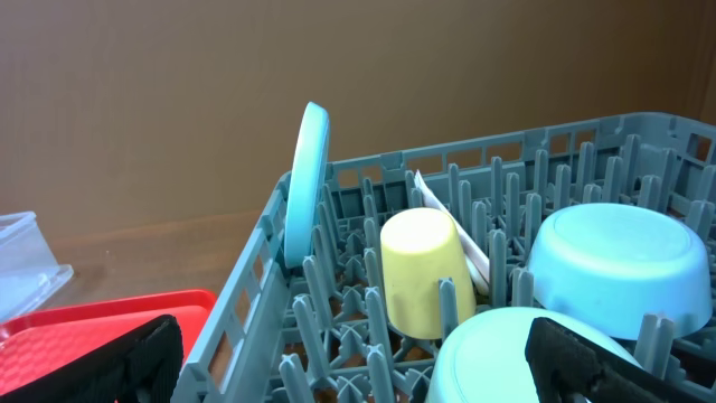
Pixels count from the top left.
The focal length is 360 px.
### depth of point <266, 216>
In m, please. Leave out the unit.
0.38

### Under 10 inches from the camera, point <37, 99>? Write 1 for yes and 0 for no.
0

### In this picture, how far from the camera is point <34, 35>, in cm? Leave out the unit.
55

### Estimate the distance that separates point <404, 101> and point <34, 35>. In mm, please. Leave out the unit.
576

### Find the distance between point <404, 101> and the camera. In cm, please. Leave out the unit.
58

